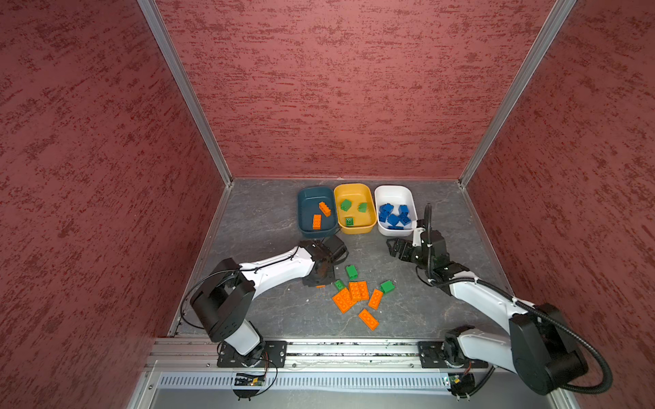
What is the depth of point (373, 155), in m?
1.150
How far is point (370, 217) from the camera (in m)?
1.082
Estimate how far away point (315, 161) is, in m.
1.188
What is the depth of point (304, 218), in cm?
107.2
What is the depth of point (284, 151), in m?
1.140
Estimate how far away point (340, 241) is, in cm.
70.9
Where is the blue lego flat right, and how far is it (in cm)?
(383, 214), 106.6 cm
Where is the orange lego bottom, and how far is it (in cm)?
(365, 315), 83.1 cm
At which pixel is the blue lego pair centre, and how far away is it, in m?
(384, 210), 1.049 m
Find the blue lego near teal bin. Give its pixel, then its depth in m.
(393, 220), 1.070 m
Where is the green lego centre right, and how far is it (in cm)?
(352, 272), 90.5 cm
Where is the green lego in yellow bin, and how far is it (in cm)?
(346, 205), 111.7 cm
